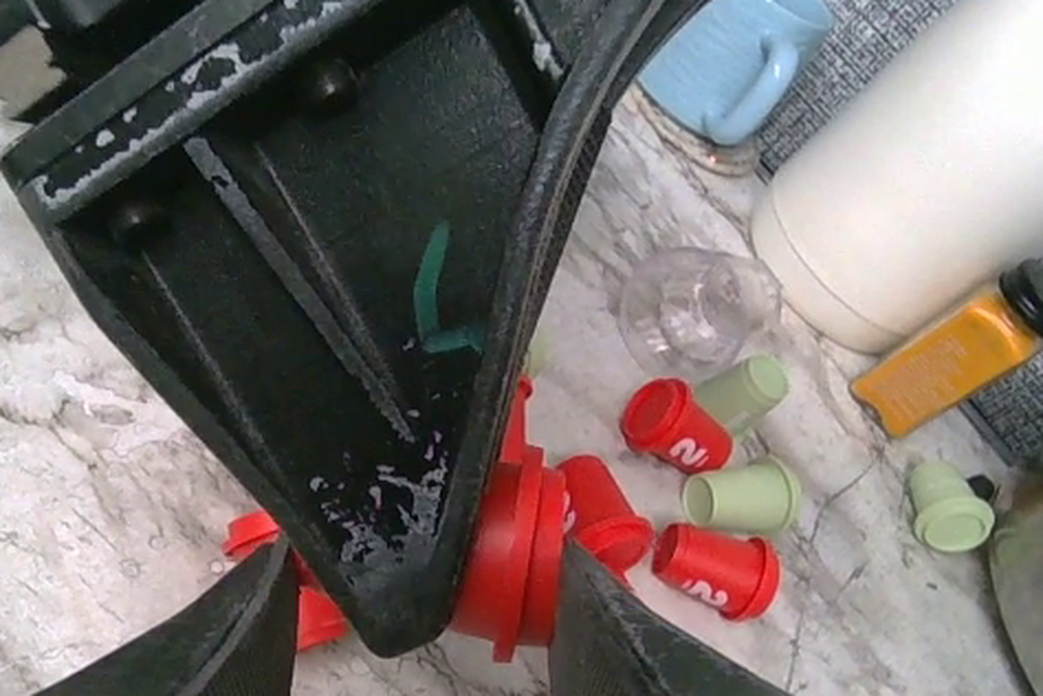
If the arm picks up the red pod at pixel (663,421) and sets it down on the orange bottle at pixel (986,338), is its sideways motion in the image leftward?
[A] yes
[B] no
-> [B] no
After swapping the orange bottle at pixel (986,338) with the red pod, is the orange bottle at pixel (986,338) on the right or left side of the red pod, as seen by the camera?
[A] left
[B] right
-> [A] left
